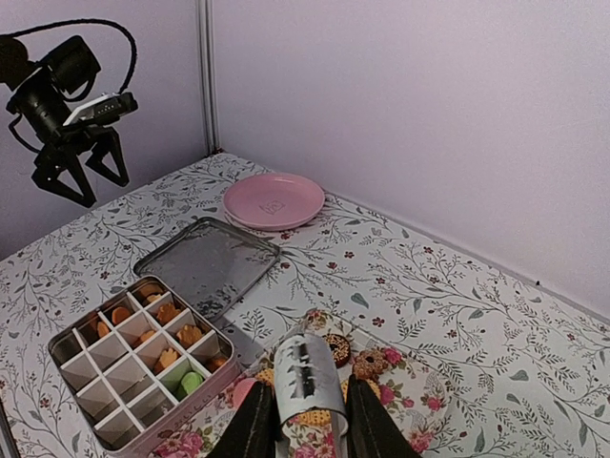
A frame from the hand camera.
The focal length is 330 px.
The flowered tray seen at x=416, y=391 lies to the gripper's right.
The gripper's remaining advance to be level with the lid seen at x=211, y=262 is 37.1 cm.
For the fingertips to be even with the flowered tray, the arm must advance 15.6 cm.
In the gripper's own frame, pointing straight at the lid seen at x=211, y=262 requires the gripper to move down.
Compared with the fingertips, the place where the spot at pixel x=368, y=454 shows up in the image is lower.
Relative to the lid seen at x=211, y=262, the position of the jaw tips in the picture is lower.
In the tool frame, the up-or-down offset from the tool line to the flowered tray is 22.8 cm down.
